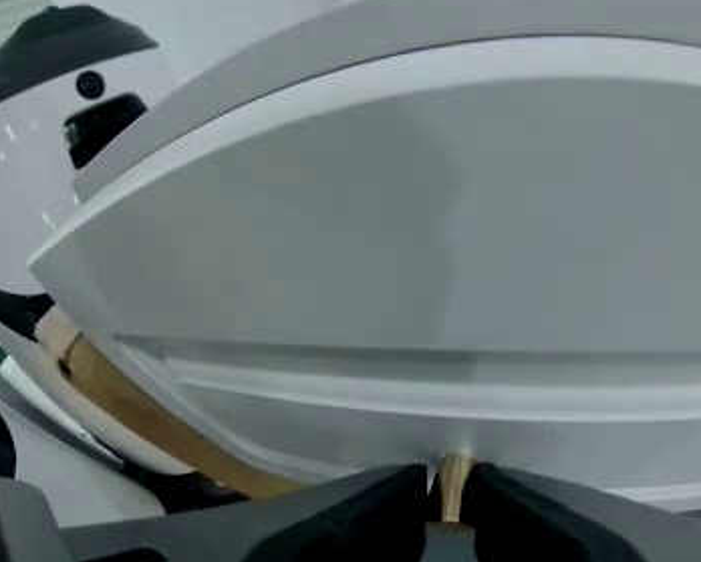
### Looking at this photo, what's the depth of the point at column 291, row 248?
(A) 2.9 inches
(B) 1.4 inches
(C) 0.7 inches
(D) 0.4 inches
(A) 2.9 inches

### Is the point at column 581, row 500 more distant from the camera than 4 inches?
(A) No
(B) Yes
(A) No

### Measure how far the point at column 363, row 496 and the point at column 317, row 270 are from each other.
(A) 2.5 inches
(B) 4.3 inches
(A) 2.5 inches

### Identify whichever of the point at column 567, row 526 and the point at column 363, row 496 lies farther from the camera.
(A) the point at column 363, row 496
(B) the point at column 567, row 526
(A) the point at column 363, row 496

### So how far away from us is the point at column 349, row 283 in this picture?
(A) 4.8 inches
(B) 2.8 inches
(B) 2.8 inches

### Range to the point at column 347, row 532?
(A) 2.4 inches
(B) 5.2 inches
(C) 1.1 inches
(A) 2.4 inches

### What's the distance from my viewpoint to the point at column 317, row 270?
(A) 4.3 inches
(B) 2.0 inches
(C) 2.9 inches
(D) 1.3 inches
(C) 2.9 inches

